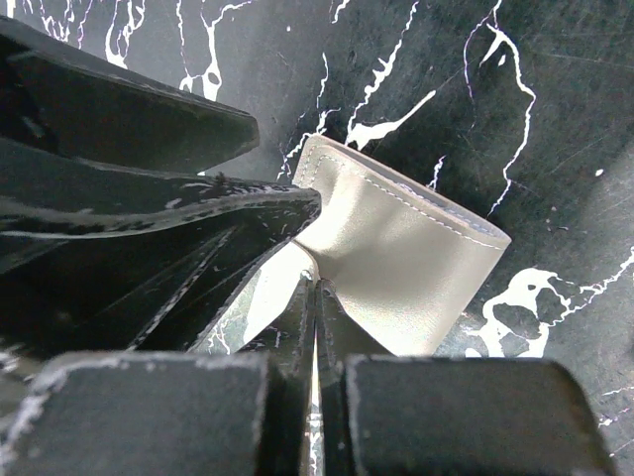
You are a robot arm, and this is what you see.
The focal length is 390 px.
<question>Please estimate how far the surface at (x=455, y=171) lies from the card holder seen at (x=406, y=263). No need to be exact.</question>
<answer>roughly 4 centimeters</answer>
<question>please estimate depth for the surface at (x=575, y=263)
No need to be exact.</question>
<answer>roughly 12 centimeters</answer>
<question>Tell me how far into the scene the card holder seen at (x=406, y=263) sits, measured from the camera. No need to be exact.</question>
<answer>roughly 14 centimeters</answer>
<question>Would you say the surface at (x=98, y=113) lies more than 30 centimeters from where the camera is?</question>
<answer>no</answer>
